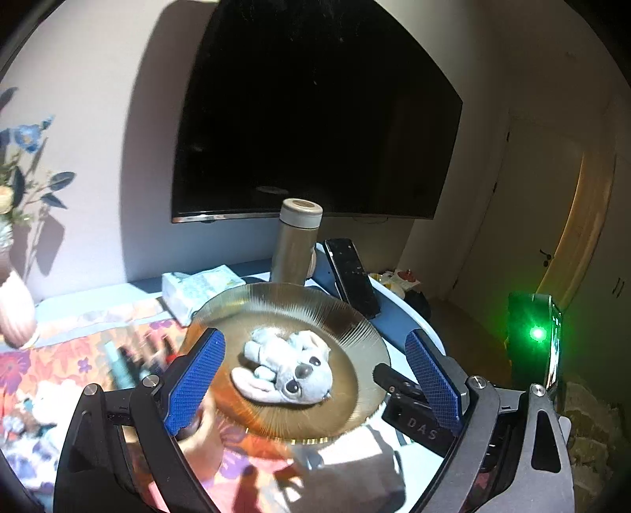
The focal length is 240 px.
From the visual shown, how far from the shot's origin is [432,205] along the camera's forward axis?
2.844 ft

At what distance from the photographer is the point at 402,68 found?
1.422 feet

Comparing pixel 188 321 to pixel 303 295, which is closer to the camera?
pixel 188 321

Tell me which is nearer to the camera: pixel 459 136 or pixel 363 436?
pixel 363 436

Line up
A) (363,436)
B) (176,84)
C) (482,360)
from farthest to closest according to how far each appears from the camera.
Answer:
(482,360) → (176,84) → (363,436)

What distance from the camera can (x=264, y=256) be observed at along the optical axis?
23.97 inches

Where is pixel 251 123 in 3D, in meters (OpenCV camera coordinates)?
(-0.094, -0.214, 0.317)

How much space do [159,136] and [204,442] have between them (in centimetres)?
43.1

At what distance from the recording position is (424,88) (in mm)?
518

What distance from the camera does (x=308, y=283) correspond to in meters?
0.570

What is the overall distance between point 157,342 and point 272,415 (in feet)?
0.641

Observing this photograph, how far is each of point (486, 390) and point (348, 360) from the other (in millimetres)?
332

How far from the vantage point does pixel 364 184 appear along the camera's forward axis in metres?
0.553

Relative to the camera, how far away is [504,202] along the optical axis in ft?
5.429

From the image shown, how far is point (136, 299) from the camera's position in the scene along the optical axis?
14.14 inches

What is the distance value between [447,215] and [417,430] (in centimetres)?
156.1

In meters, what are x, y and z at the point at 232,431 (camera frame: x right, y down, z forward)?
(-0.094, 0.193, 0.220)

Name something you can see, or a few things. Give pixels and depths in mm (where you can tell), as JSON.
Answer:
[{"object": "grey plush toy", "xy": [284, 369], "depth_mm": 284}, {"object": "amber glass plate", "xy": [355, 316]}, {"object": "flat dark phone", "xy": [351, 272], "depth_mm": 441}, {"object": "smooth cylindrical flask", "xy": [298, 240], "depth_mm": 398}]
